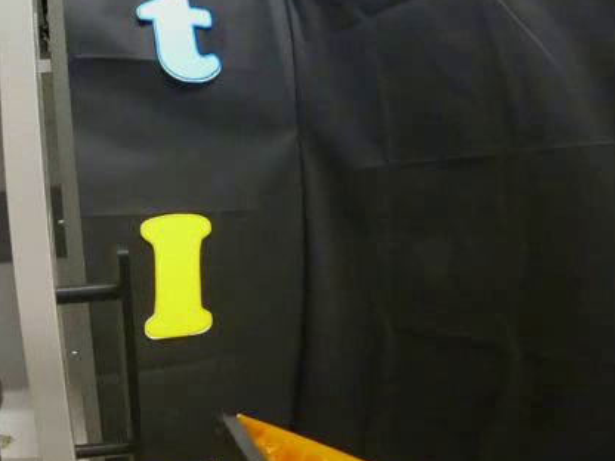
Camera distance of point x=166, y=142?
1. 3934 mm
2. 2029 mm
3. 1047 mm
3
what is distance between point x=265, y=222 and point x=300, y=86
1. 423 mm
2. 197 mm
3. 91 mm
4. 910 mm
1
Nearer to camera: point x=398, y=259, or point x=265, y=222?
1. point x=265, y=222
2. point x=398, y=259
2
What is the Euclidean distance between point x=150, y=412 and point x=59, y=411?
1. 1984 mm
2. 1018 mm
2
